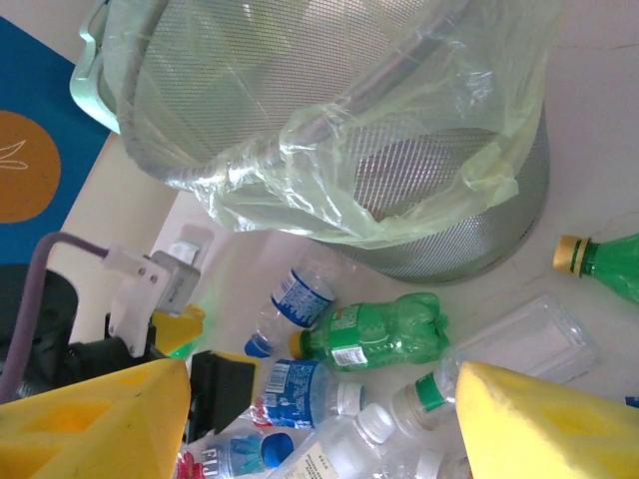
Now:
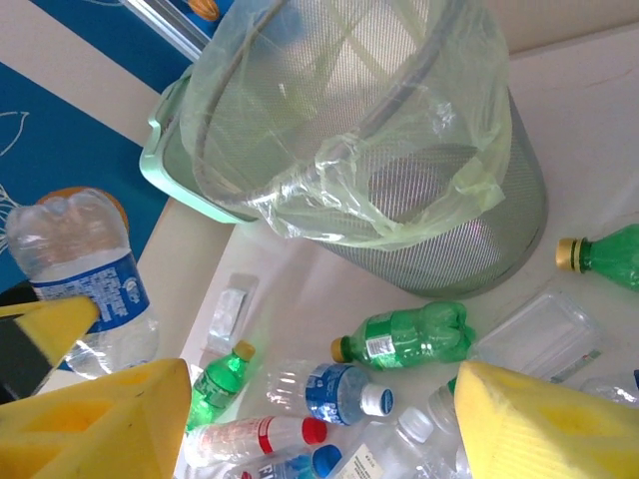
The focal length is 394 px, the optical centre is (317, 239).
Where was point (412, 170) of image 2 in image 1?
[415, 156]
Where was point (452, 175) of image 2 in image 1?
[463, 163]
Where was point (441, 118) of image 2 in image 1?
[471, 91]
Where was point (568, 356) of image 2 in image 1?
[556, 376]
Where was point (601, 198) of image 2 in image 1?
[611, 188]
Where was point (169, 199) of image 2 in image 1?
[111, 132]
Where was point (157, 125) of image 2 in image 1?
[91, 39]
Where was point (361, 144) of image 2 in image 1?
[351, 122]
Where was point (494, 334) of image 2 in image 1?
[475, 340]
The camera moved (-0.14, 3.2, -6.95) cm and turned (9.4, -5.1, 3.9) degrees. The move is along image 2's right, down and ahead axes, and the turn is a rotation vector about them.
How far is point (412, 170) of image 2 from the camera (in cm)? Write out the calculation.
Match in image 1: (415, 156)
Lens distortion: small
Corrected for the turn = (415, 156) rotated by (-9.4, 5.1, -3.9) degrees = (447, 213)
Parallax in y = 213 - 170 = 43 px
Pixels from centre = 213 - 239 = -26 px
Depth = (focal length * move down - pixels from centre * move ahead) / parallax = (394 * 3.2 - (-26) * (-6.95)) / 43 = (1260.8 - 180.7) / 43 = 1080.1 / 43 = 25.1 cm
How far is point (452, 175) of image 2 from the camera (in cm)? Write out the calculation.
Match in image 1: (463, 163)
Lens distortion: small
Corrected for the turn = (463, 163) rotated by (-9.4, 5.1, -3.9) degrees = (497, 216)
Parallax in x = 497 - 452 = 45 px
Pixels from centre = 497 - 317 = 180 px
Depth = (focal length * move right - pixels from centre * move ahead) / parallax = (394 * (-0.14) - 180 * (-6.95)) / 45 = (-55.16 - (-1251)) / 45 = 1195.84 / 45 = 26.6 cm
